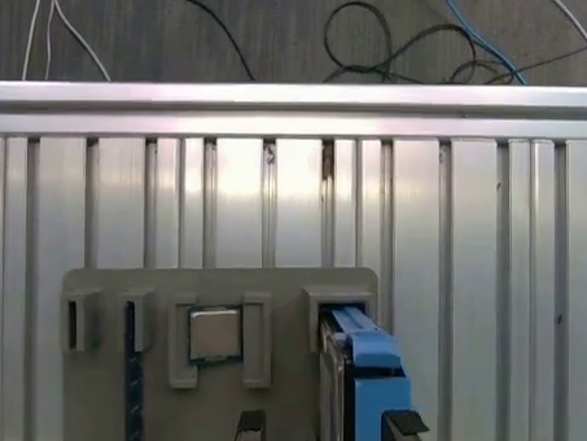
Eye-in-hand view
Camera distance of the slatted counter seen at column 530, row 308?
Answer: 34.9 centimeters
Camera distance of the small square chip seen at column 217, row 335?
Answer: 32.6 centimeters
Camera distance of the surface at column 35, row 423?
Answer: 34.0 centimeters
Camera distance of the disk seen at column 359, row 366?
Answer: 18.6 centimeters
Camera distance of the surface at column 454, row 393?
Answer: 34.4 centimeters
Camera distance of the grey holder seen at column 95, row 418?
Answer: 33.2 centimeters
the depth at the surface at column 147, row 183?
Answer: 35.2 centimeters
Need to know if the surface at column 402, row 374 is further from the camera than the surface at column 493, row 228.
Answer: no
